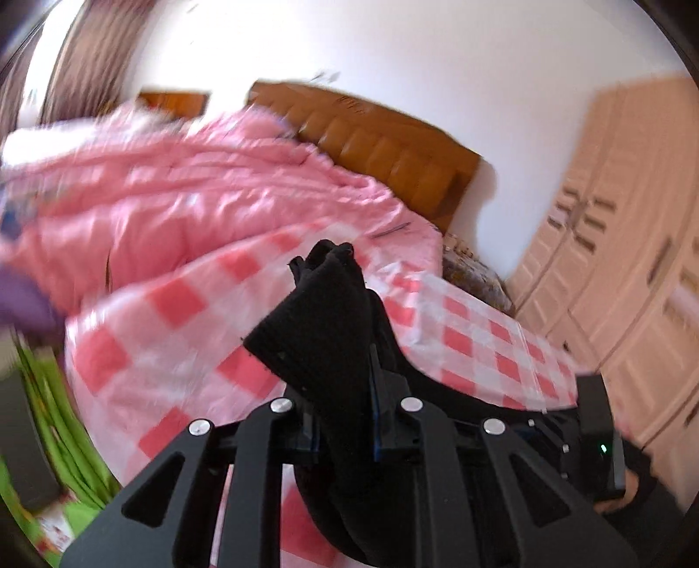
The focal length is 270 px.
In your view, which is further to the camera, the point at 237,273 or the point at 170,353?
the point at 237,273

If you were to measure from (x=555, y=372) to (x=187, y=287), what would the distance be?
2.365ft

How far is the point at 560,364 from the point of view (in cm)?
50.7

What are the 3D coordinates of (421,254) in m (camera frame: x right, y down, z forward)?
(0.301, -0.140, 1.077)

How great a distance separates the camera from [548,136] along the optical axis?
126.4 cm

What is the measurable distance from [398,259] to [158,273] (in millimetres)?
513

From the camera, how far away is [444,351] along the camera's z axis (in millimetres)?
394

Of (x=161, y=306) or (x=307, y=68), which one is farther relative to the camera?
(x=307, y=68)

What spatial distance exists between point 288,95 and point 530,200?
190.2cm

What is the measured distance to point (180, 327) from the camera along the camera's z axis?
0.243 m

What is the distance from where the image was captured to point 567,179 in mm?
1270

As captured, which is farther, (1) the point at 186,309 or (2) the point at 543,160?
(2) the point at 543,160

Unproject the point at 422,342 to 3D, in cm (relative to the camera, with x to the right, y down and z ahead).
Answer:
(11.2, 8.3, 39.3)

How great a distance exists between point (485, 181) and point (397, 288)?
152.4cm

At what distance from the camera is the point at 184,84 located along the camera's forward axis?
1.818 metres

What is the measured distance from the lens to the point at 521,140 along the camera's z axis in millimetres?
1354

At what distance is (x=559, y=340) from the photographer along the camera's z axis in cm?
95.0

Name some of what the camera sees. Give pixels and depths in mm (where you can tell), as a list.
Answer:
- brown padded headboard [393,157]: 1540 mm
- pants [323,331]
- crumpled pink quilt [175,192]
